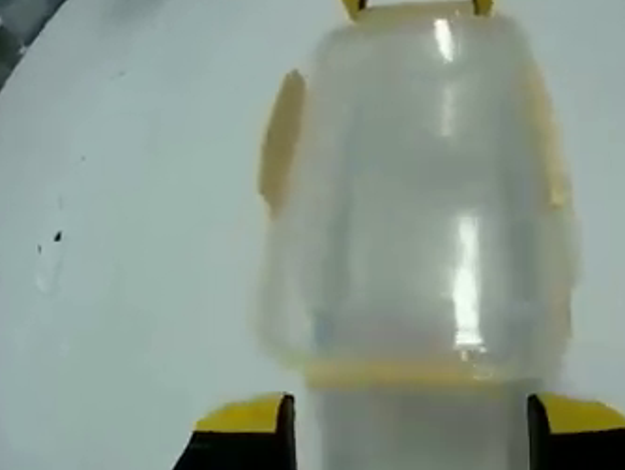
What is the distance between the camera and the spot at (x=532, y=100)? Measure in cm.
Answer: Approximately 20.7 centimetres.
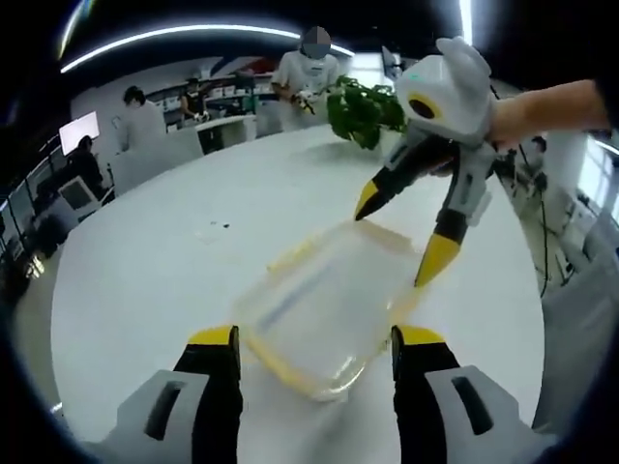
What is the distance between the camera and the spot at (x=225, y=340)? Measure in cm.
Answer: Approximately 8.0 centimetres.
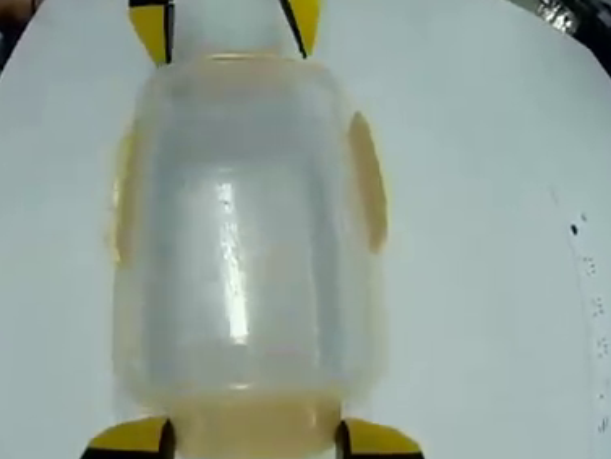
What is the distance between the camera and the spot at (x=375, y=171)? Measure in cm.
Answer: Approximately 24.2 centimetres.
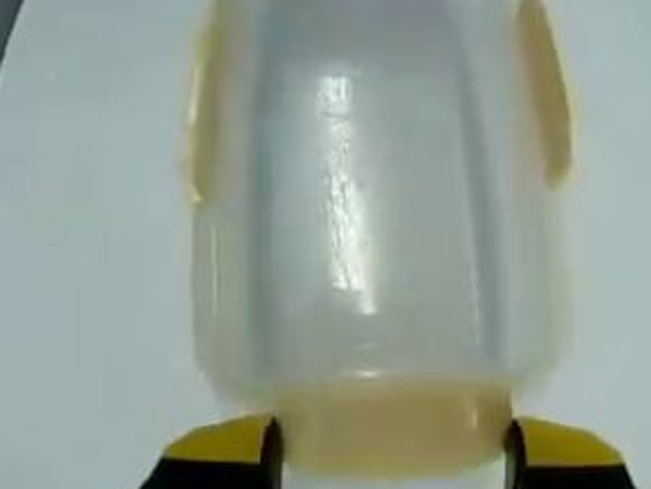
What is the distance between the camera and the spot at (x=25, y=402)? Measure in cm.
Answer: Approximately 20.8 centimetres.
